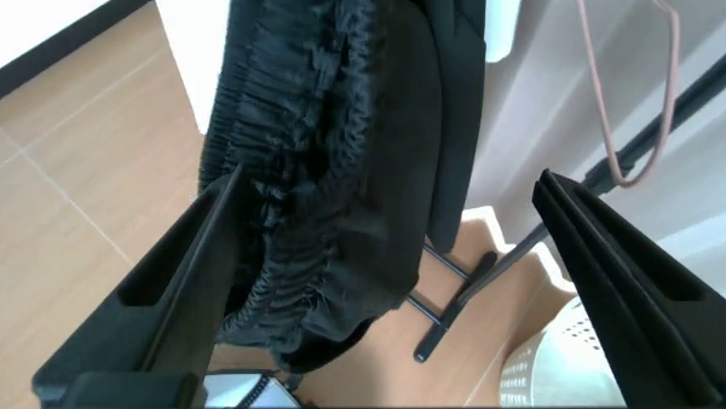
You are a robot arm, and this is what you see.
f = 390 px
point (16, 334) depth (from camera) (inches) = 46.6
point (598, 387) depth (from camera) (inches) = 43.9
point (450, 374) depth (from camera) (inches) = 44.5
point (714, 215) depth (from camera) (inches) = 27.3
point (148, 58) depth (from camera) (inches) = 64.2
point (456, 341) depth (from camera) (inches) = 46.1
